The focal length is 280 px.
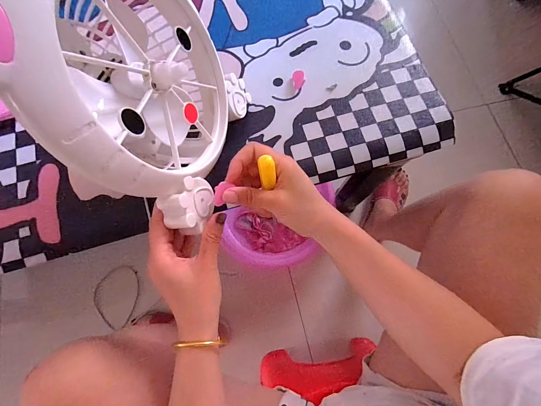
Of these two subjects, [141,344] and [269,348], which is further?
[269,348]

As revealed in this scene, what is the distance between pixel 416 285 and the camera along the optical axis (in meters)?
0.29

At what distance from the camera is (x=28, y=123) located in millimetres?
181

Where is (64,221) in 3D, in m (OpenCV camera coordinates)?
(-0.283, 0.026, 0.382)

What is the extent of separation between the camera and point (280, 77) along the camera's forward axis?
44.3cm

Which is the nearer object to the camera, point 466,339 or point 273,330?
point 466,339

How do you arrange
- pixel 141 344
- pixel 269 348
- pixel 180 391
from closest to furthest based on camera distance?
pixel 180 391 → pixel 141 344 → pixel 269 348

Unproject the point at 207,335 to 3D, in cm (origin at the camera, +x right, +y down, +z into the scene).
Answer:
(-6.4, 13.4, 28.3)

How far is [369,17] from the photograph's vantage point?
1.548 ft

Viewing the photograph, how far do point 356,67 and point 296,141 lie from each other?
0.536 ft

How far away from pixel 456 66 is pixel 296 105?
1037mm

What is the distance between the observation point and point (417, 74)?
0.44m

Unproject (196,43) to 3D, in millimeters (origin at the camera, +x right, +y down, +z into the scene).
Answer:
(-88, -188, 329)

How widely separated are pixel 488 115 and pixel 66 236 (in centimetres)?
129.6

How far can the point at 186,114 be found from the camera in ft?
0.99

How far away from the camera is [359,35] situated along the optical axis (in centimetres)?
46.1

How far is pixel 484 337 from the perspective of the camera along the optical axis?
29.0 centimetres

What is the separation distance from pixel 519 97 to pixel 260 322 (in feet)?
3.58

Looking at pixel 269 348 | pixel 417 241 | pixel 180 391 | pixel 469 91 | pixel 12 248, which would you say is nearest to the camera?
pixel 180 391

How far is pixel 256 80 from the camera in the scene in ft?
1.45

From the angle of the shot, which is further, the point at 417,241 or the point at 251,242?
the point at 251,242

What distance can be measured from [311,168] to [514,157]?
3.163 feet

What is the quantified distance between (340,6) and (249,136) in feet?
0.94
